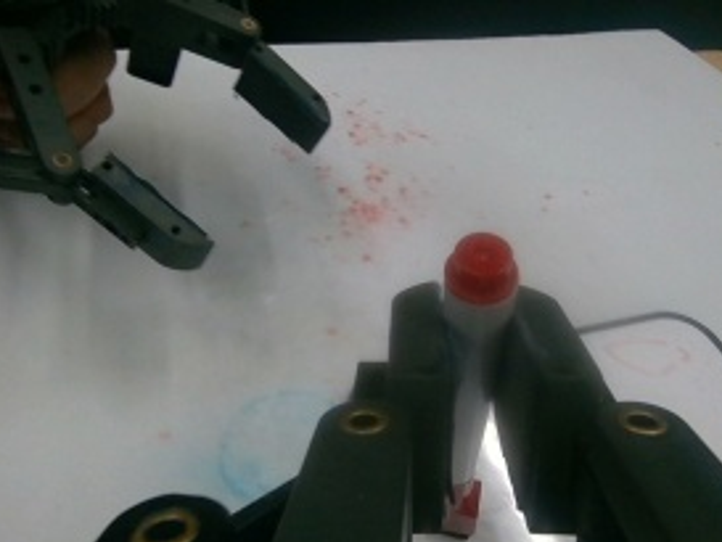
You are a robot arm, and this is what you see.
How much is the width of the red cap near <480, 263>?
Approx. 1 centimeter
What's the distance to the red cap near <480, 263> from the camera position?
Approx. 9 centimeters
